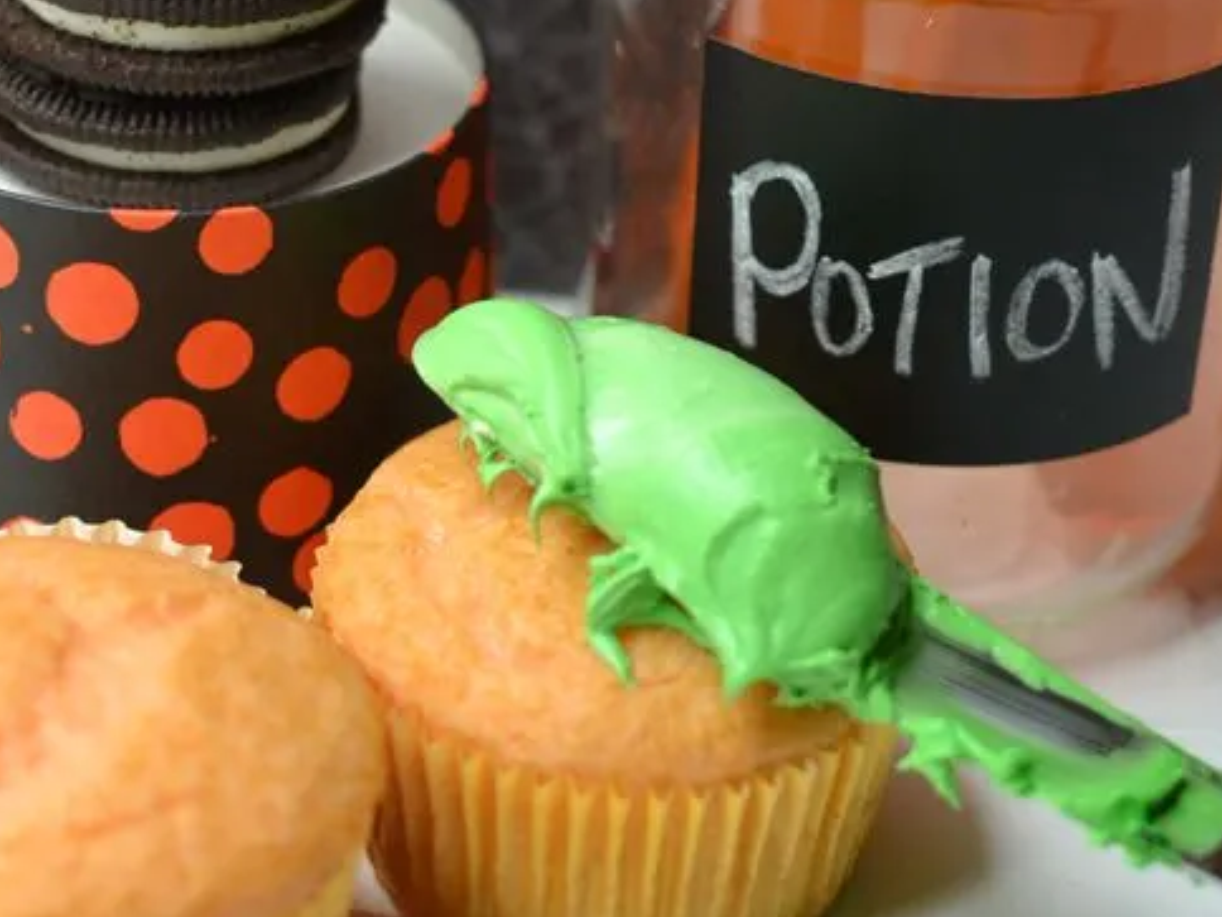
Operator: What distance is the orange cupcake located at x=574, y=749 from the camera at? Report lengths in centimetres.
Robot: 40.8 cm
